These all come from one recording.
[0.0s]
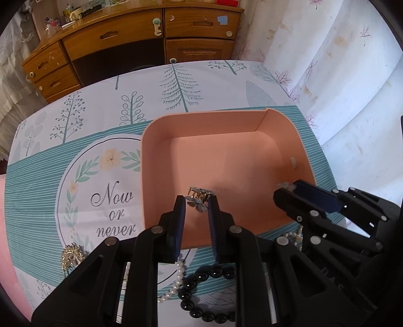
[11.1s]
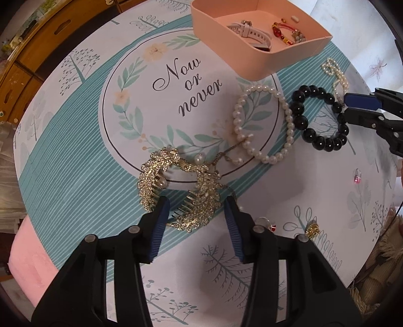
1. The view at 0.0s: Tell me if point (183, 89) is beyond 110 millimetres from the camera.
yes
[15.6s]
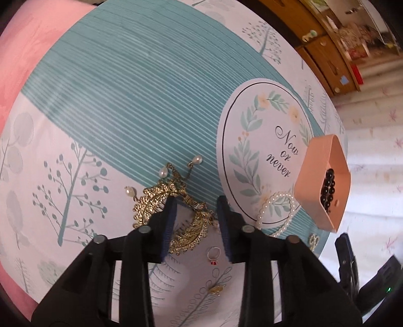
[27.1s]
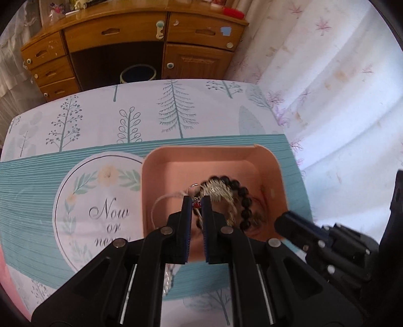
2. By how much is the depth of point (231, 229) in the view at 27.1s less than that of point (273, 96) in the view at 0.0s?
173 millimetres
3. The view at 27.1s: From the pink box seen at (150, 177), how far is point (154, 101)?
143 millimetres
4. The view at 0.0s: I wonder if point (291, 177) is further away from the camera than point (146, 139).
yes
